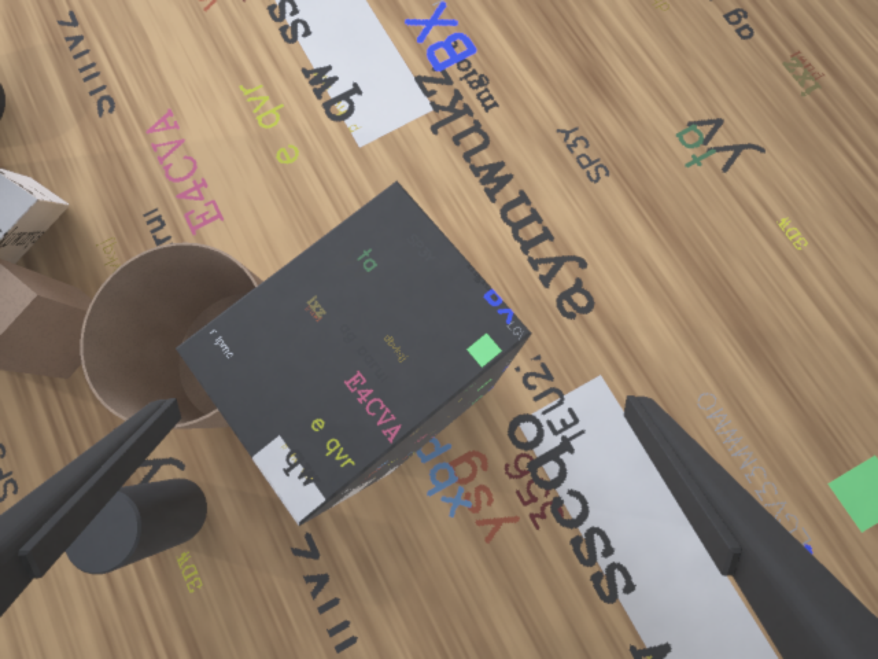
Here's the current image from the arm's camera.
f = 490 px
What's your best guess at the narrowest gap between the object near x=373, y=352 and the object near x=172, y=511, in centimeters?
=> 8.8
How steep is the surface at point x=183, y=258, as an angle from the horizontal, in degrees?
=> 90
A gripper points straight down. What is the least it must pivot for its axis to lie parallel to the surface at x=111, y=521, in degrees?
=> 90
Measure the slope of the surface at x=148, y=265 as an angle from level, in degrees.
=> 90
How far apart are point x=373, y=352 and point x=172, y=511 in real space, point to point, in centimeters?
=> 18.2
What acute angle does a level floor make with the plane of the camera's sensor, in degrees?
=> 12
